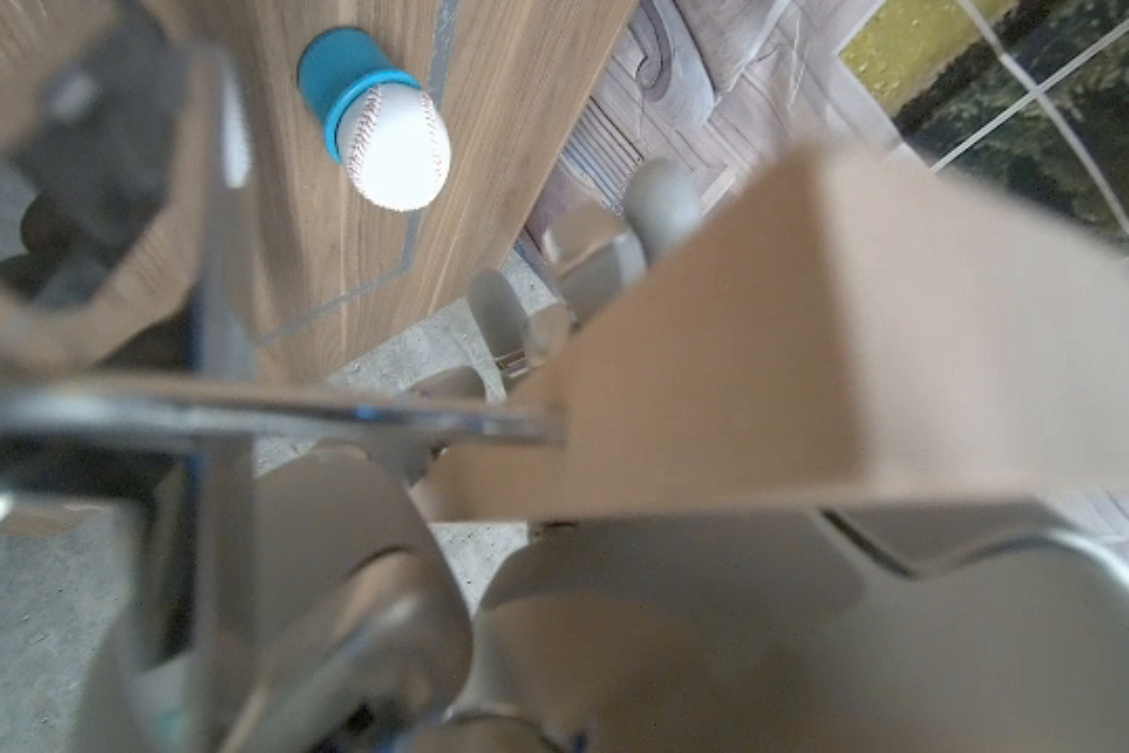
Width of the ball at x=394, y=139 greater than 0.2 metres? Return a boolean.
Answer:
false
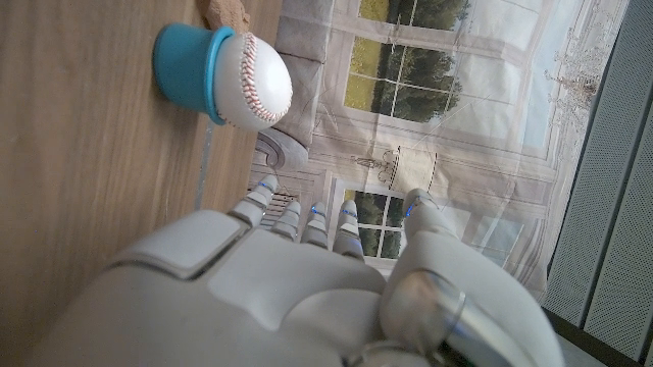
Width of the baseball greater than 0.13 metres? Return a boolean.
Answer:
false
